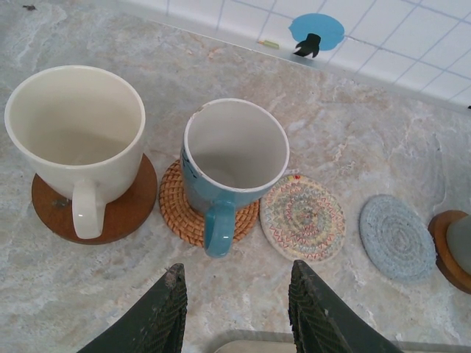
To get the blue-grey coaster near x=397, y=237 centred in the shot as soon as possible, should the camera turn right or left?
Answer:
Right
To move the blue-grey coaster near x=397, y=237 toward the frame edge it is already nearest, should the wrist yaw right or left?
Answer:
Left
